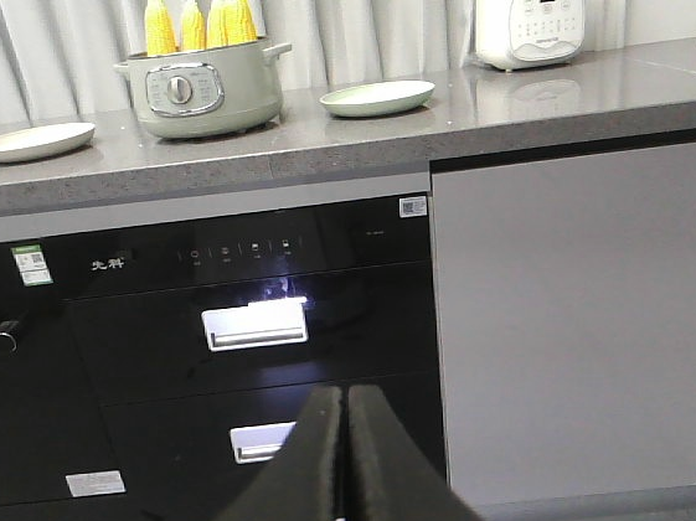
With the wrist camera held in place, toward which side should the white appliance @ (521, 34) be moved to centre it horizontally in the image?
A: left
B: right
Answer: A
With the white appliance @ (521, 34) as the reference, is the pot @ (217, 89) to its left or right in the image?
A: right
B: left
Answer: B
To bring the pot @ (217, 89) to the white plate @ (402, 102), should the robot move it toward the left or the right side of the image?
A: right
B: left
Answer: A
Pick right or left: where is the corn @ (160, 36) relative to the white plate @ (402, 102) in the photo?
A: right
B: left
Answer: B
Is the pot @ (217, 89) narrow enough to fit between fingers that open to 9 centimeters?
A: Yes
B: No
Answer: B
